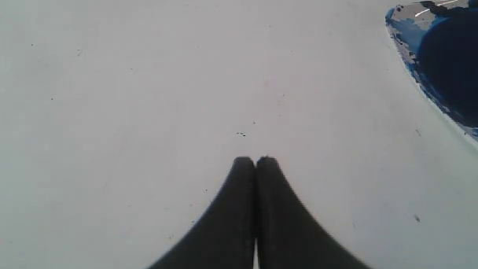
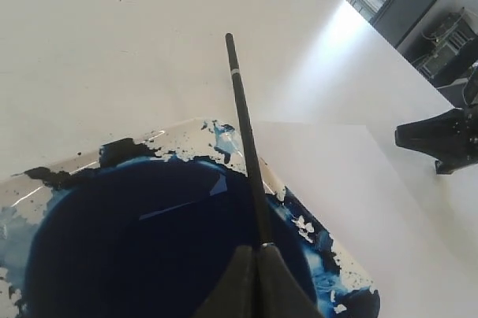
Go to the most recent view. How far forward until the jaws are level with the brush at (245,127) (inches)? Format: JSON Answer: {"result_in": 11.2}
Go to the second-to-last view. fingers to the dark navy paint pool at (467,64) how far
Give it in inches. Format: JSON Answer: {"result_in": 11.0}
